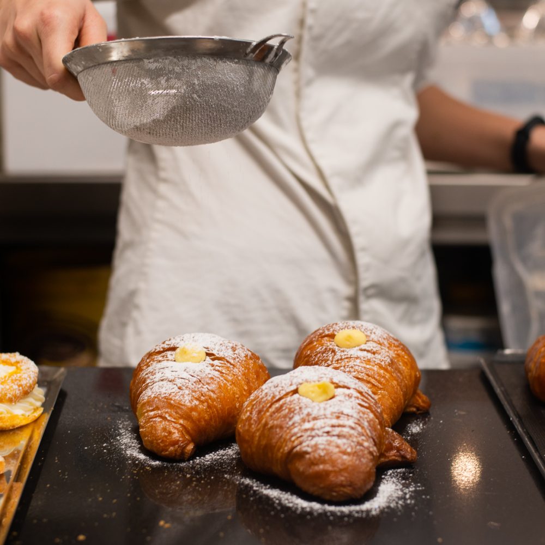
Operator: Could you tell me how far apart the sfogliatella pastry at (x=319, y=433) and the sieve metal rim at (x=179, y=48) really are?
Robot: Approx. 26.4 cm.
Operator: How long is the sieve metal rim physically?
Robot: Approx. 14.7 cm.
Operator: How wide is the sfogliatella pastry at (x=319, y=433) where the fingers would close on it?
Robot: Approx. 7.7 cm.
